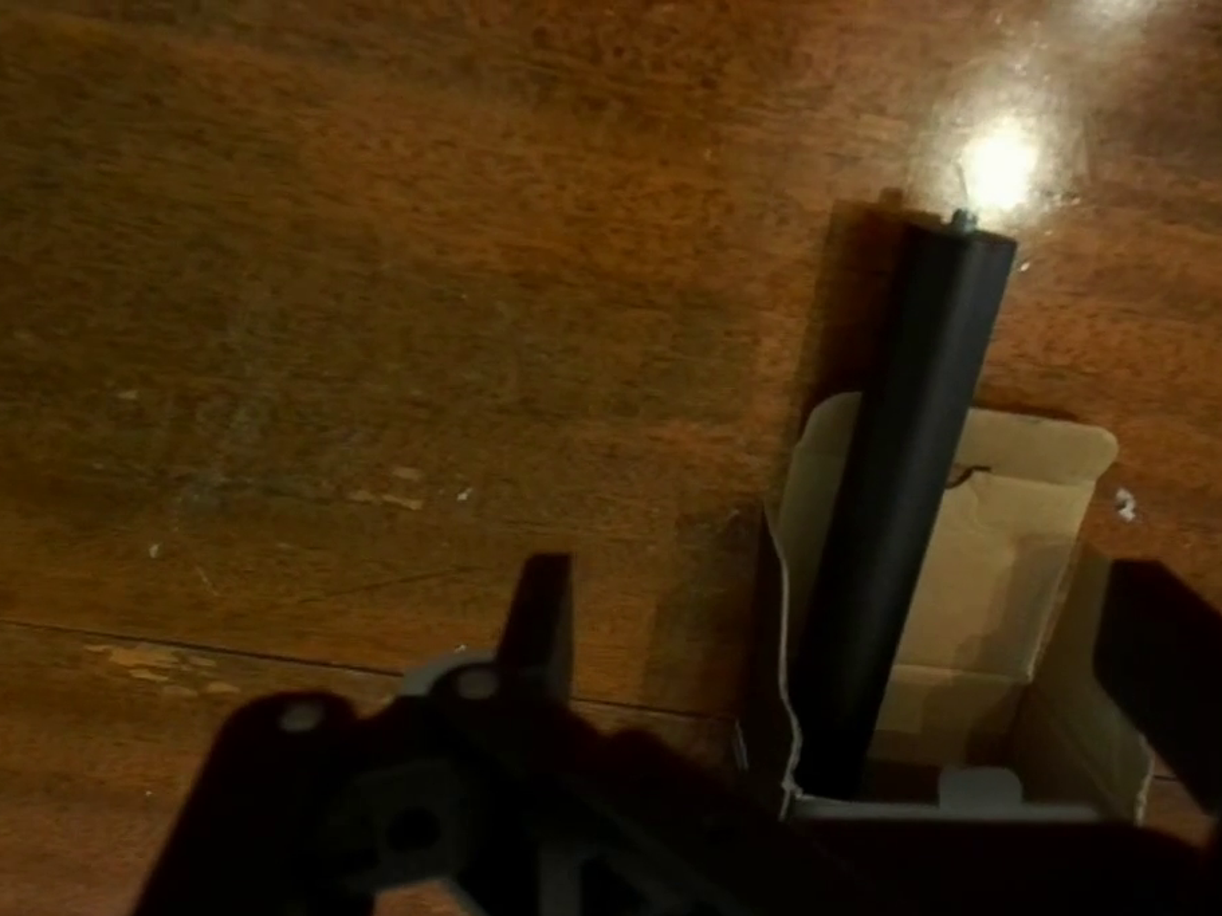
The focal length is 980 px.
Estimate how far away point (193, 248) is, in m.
0.240
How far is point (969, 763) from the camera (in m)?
0.306
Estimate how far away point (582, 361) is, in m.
0.256
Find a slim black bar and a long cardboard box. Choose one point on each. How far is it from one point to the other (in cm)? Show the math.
Slim black bar: pixel (902, 470), depth ≈ 23.5 cm
Long cardboard box: pixel (995, 577), depth ≈ 28.3 cm
Offset in the image plane ≈ 4.9 cm
Depth offset = 28.3 − 23.5 = 4.8 cm
Distance = √(offset in the image plane² + depth offset²) = √(4.9² + 4.8²) = 6.9 cm
